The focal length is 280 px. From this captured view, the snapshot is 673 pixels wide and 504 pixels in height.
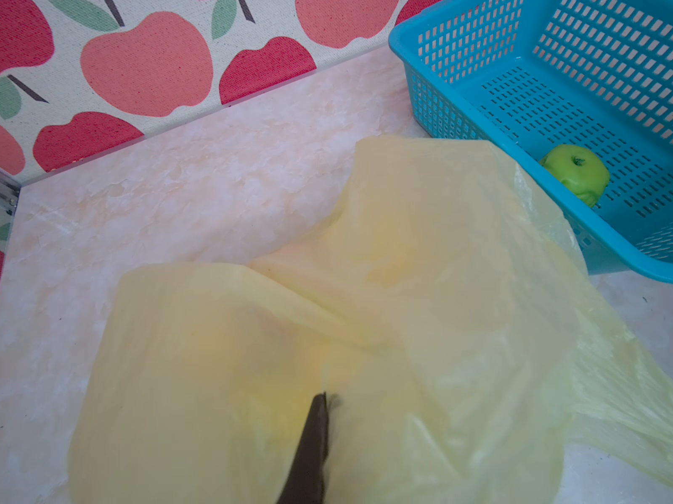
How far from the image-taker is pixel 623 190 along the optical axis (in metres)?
0.331

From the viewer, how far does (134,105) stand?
46.2 cm

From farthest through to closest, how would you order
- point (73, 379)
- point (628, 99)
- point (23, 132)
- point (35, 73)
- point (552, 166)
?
point (23, 132), point (35, 73), point (628, 99), point (73, 379), point (552, 166)

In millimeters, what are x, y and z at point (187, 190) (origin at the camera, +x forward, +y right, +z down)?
(414, -223, -86)

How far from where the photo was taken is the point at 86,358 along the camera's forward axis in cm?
32.6

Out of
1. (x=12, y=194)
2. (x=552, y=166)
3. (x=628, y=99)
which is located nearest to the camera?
(x=552, y=166)

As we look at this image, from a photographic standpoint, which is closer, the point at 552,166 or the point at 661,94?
the point at 552,166

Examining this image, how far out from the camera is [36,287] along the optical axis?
374 millimetres

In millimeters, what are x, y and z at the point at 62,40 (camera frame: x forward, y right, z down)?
(369, -376, -272)

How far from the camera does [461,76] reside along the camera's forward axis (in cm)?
41.5

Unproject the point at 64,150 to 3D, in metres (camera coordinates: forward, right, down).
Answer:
(0.477, -0.478, -0.166)

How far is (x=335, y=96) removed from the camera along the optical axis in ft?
1.500

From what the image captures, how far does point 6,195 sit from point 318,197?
564mm

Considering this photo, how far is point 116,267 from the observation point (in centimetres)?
37.3

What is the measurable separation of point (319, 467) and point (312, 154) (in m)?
0.396

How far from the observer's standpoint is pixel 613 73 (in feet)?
1.155

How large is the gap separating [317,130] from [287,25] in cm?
18.2

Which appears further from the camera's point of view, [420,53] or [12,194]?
[12,194]

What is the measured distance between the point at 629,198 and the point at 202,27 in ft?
1.958

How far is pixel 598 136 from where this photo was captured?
36.2 cm

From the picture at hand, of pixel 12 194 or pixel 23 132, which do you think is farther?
pixel 12 194

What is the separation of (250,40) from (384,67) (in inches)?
8.83

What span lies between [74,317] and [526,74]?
0.697 meters
